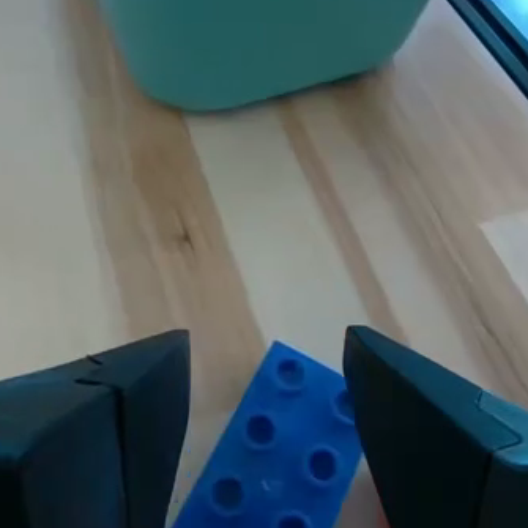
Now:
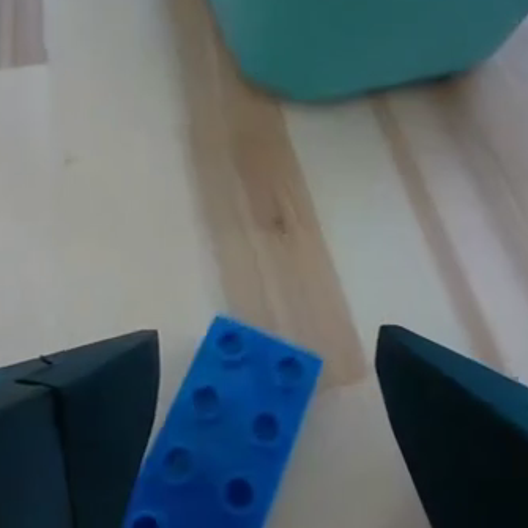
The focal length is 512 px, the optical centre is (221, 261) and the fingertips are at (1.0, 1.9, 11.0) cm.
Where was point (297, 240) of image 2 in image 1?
[202, 255]
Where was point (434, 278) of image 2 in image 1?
[344, 281]
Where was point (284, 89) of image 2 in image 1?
[183, 100]
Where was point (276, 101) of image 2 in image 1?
[178, 113]
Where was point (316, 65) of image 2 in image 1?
[208, 74]
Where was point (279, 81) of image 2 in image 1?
[176, 92]
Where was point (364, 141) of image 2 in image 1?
[271, 146]
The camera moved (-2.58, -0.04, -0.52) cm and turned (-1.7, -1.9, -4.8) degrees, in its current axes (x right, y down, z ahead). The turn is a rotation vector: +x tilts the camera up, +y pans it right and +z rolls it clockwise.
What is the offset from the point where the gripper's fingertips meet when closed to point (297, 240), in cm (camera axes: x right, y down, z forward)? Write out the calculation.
Same point in image 1: (202, 255)
Lens distortion: small
Corrected for the turn = (202, 255) rotated by (1.7, 1.9, 4.8) degrees = (220, 239)
Shift in x = 220 - 297 = -77 px
Pixels from centre = 220 - 221 = -1 px
Depth = (focal length * move right - pixels from centre * move ahead) / shift = (512 * (-2.58) - (-1) * (-0.52)) / (-77) = (-1320.96 - 0.52) / (-77) = -1321.48 / (-77) = 17.2 cm
Right of the camera = (x - centre x) * depth / focal length = (297 - 221) * 17.2 / 512 = 2.6 cm
Down from the camera = (y - centre y) * depth / focal length = (240 - 261) * 17.2 / 512 = -0.7 cm
From the fingertips = (right, down, depth) - fingertips = (2.6, -0.7, 17.2) - (1.0, 1.9, 11.0) = (1.6, -2.6, 6.2) cm
If I closed now, would that point be between the fingertips? no
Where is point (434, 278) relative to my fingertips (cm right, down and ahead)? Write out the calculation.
Same point in image 1: (344, 281)
Lens distortion: small
Corrected for the turn = (344, 281) rotated by (1.7, 1.9, 4.8) degrees = (360, 277)
Shift in x = 360 - 434 = -74 px
Pixels from centre = 360 - 221 = 139 px
Depth = (focal length * move right - pixels from centre * move ahead) / shift = (512 * (-2.58) - 139 * (-0.52)) / (-74) = (-1320.96 - (-72.28)) / (-74) = -1248.68 / (-74) = 16.9 cm
Right of the camera = (x - centre x) * depth / focal length = (434 - 221) * 16.9 / 512 = 7.0 cm
Down from the camera = (y - centre y) * depth / focal length = (278 - 261) * 16.9 / 512 = 0.6 cm
From the fingertips = (right, down, depth) - fingertips = (7.0, 0.6, 16.9) - (1.0, 1.9, 11.0) = (6.0, -1.3, 5.9) cm
If I closed now, would that point be between the fingertips? no
